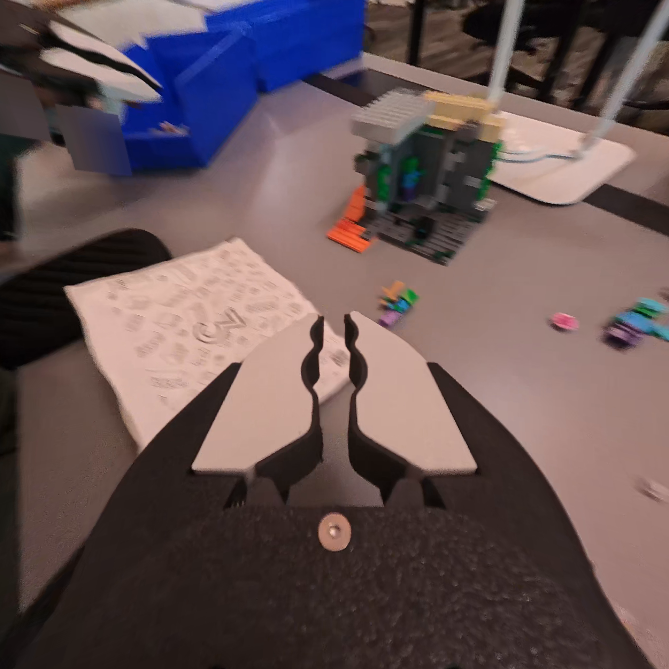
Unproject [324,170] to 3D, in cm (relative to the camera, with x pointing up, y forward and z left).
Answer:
(23.1, 39.6, 1.4)

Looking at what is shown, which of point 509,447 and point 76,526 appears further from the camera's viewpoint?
point 76,526

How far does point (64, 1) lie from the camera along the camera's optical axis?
5.317ft

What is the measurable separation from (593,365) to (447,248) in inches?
6.03

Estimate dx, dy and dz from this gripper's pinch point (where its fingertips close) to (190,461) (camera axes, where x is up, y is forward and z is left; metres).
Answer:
(-0.038, -0.079, 0.033)

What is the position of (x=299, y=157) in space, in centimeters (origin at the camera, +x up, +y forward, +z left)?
(26.7, 42.4, 5.3)

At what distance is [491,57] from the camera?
8.280 feet

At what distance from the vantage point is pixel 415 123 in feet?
0.82

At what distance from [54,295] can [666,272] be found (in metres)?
0.57

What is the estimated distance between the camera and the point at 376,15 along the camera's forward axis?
3.64 m

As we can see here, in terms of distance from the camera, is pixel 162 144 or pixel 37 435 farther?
pixel 162 144

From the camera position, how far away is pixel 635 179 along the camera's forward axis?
318mm

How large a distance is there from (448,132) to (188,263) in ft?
0.94

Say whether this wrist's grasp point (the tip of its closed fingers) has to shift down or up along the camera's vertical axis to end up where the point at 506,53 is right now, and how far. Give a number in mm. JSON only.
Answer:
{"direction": "up", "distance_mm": 337}

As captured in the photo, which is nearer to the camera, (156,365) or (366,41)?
(156,365)

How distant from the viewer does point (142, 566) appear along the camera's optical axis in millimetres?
45

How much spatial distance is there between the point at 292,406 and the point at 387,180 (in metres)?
0.28

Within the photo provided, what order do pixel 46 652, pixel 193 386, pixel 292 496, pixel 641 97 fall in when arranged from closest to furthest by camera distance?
pixel 46 652 → pixel 292 496 → pixel 193 386 → pixel 641 97

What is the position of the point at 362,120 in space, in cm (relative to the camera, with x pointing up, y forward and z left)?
(18.9, 24.8, -2.4)

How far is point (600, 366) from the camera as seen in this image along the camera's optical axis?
0.677 ft

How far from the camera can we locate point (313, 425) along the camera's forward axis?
7.3cm

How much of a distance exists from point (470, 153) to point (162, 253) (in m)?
0.33

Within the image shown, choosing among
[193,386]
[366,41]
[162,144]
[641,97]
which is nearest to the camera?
[193,386]

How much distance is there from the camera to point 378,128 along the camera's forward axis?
0.24 m

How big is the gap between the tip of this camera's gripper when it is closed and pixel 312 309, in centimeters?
10.8

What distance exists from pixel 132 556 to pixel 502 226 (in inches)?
14.25

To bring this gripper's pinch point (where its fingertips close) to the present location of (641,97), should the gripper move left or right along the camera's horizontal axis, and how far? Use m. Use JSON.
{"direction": "right", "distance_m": 1.983}
